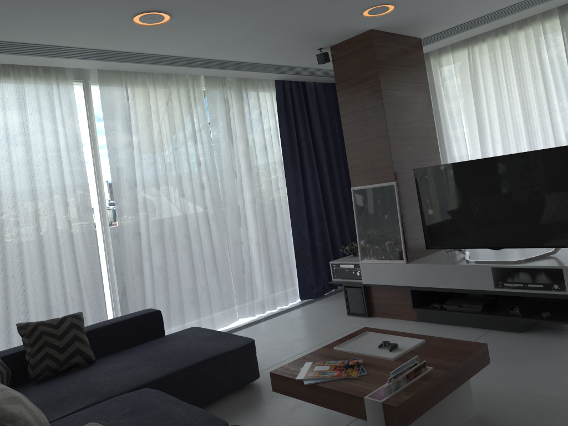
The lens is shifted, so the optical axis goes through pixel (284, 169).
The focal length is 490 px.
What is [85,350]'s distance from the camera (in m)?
3.20

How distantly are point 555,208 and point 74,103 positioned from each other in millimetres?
3880

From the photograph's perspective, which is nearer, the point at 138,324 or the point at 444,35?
the point at 138,324

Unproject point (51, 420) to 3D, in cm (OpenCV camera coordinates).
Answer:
(-116, 126, 245)

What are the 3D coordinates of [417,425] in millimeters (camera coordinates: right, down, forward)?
(588, 1131, 2160)

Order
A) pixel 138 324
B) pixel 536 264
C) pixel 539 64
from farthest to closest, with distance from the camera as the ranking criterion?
1. pixel 539 64
2. pixel 138 324
3. pixel 536 264

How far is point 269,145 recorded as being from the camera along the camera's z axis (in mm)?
5569

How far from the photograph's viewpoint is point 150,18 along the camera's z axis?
10.8ft

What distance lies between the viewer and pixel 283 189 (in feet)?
18.4

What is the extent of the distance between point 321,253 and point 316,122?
1.60 metres

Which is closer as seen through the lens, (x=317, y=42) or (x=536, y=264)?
(x=536, y=264)

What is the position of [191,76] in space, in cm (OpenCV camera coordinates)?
(-94, -94, 494)

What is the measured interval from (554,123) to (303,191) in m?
2.71

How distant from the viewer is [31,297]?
382 centimetres

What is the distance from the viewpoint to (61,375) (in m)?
3.07

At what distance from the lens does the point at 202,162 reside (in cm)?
494

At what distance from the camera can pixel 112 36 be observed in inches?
139

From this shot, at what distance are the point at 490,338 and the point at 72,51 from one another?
3.75 metres

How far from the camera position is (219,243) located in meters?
4.95

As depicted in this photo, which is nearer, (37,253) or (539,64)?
(37,253)

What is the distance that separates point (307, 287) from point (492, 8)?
136 inches

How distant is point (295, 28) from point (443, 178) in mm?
1727

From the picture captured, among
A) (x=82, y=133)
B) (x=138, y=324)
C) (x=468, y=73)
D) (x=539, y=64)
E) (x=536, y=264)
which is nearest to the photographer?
(x=536, y=264)
